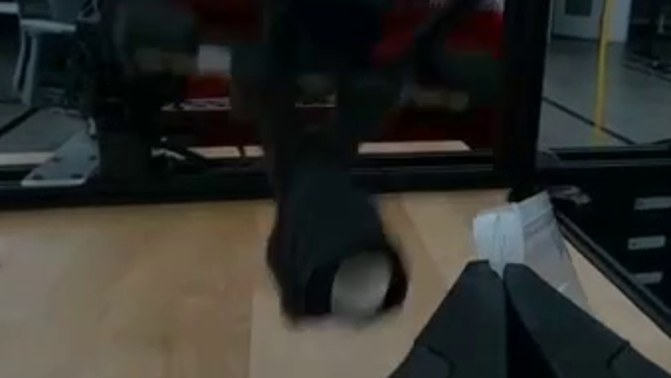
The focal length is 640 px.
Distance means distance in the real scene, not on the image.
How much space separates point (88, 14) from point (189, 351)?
0.328 metres

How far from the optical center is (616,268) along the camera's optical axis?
1.472 ft

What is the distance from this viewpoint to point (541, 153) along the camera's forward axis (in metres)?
0.645

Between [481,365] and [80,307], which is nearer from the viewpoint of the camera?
[481,365]

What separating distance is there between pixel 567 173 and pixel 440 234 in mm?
189

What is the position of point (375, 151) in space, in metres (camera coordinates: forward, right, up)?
(0.736, 0.047, 0.043)

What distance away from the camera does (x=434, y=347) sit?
0.073 m

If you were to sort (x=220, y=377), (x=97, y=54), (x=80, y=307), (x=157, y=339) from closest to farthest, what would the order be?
1. (x=220, y=377)
2. (x=157, y=339)
3. (x=80, y=307)
4. (x=97, y=54)

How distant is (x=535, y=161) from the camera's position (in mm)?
619

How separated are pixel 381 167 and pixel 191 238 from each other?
8.27 inches

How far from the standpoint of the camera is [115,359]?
37.6 cm

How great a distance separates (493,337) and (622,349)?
1.5cm

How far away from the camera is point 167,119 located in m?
0.612

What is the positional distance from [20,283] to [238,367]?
0.187 meters

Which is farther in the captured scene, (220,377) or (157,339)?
(157,339)

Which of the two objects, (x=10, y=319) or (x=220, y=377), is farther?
(x=10, y=319)

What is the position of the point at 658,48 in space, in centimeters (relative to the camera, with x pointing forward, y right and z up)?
(516.2, 278.7, 122.4)

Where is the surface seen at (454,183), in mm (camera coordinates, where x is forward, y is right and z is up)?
(623, 118, 6)

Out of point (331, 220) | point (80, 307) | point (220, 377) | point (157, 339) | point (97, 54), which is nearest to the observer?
point (331, 220)

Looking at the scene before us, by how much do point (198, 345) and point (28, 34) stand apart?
9.323 ft

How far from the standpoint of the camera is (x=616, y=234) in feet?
2.118

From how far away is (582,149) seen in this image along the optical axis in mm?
675

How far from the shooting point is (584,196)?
0.632m
